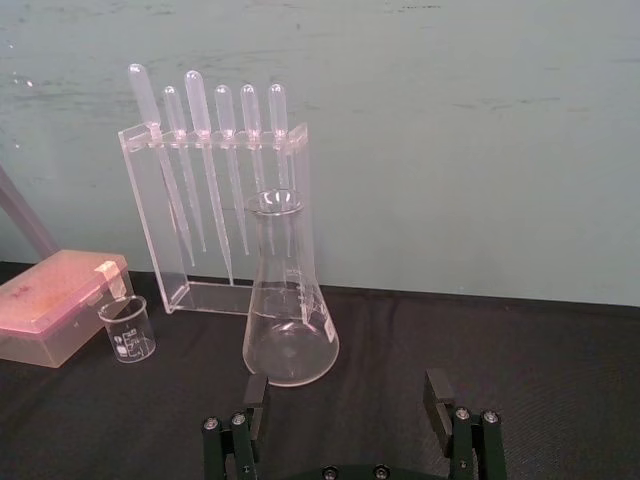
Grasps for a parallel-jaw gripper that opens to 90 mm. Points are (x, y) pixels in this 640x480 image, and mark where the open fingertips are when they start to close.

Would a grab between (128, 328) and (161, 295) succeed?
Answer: No

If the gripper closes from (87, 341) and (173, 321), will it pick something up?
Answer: Yes

